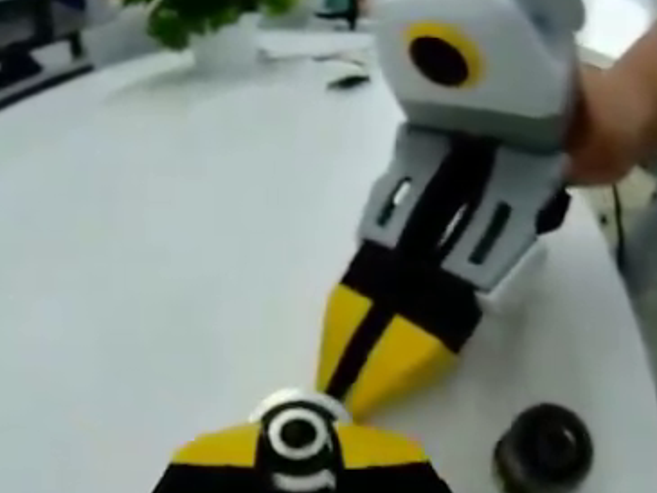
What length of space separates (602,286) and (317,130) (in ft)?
1.059

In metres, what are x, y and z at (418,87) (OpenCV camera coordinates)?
(0.036, -0.062, 0.138)

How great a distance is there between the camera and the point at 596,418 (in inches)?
5.44

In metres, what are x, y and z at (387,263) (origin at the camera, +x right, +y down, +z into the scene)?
(0.024, 0.007, 0.153)

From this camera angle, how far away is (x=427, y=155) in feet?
0.545

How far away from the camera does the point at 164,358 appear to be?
0.163m

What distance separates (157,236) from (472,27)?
223 millimetres

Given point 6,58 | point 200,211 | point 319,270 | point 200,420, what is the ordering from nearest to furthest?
1. point 200,420
2. point 319,270
3. point 200,211
4. point 6,58

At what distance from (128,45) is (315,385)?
133.6cm

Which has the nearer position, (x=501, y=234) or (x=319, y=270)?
(x=501, y=234)

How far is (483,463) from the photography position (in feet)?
0.419

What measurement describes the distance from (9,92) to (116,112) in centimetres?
170.8

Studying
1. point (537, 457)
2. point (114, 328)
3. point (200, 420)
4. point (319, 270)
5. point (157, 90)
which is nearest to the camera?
point (537, 457)

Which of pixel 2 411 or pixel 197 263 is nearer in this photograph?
pixel 2 411

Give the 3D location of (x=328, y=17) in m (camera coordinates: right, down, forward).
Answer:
(0.026, -1.192, 1.741)

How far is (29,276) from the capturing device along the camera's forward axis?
0.200 m

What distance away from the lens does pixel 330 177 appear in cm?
31.7

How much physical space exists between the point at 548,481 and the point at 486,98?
0.460ft

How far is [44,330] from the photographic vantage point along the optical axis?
0.167m

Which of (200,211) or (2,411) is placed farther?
(200,211)

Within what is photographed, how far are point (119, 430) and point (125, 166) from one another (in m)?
0.288

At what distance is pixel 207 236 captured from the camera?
24.3 centimetres

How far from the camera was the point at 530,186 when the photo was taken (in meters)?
0.130
